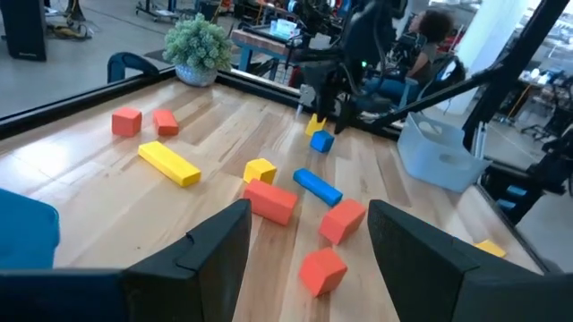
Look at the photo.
depth from camera for pixel (x=379, y=296)
In m, please. Answer in a sentence.
Answer:
I'd estimate 0.298 metres.
distance from pixel (x=284, y=148) to pixel (x=39, y=264) (m)? Tell me briefly.
Answer:
roughly 0.388 metres
Can you tell how far pixel (x=244, y=36) is from the camera (m)? Tell me briefly.
Answer:
1.685 metres, roughly.
From where this photo was taken, how far away is pixel (x=39, y=264) (m)? Tell me briefly.
Answer:
About 0.187 metres.
